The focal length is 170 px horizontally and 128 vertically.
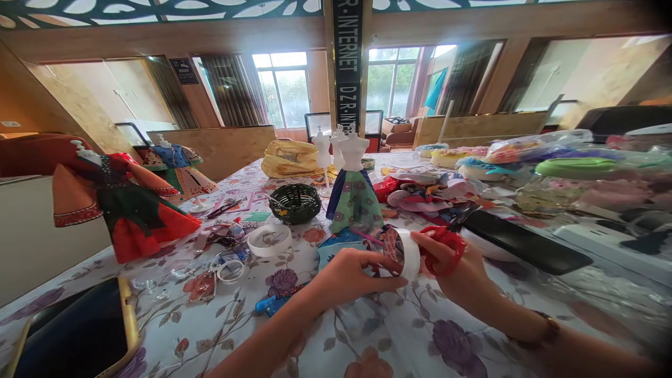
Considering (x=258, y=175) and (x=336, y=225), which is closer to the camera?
(x=336, y=225)

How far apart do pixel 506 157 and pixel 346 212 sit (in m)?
0.580

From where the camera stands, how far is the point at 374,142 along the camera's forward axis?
120.22 inches

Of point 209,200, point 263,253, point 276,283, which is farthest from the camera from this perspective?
point 209,200

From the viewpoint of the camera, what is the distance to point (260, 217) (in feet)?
1.329

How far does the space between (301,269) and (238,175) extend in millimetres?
737

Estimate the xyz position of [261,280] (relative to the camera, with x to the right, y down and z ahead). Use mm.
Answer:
(-106, 183, 260)

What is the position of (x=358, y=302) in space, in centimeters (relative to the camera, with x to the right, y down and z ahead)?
(3.7, 19.0, 21.5)

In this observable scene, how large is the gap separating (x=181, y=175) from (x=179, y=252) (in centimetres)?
25.3

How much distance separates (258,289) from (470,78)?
3311 millimetres

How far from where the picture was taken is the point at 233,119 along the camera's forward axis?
7.851 ft

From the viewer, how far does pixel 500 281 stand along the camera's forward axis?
0.778ft

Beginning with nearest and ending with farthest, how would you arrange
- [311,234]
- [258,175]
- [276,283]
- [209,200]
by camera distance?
1. [276,283]
2. [311,234]
3. [209,200]
4. [258,175]

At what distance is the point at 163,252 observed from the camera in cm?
33.4

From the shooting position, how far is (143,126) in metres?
2.467

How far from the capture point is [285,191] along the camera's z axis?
43.4 centimetres

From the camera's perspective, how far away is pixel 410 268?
0.195 meters

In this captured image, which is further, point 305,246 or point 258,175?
point 258,175

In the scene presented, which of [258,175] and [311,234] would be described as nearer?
[311,234]

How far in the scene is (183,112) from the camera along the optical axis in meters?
2.268

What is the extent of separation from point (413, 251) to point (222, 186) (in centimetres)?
73.7

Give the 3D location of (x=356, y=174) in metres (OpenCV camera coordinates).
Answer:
(0.051, -0.043, 0.314)

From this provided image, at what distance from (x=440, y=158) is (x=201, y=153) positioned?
346.5cm
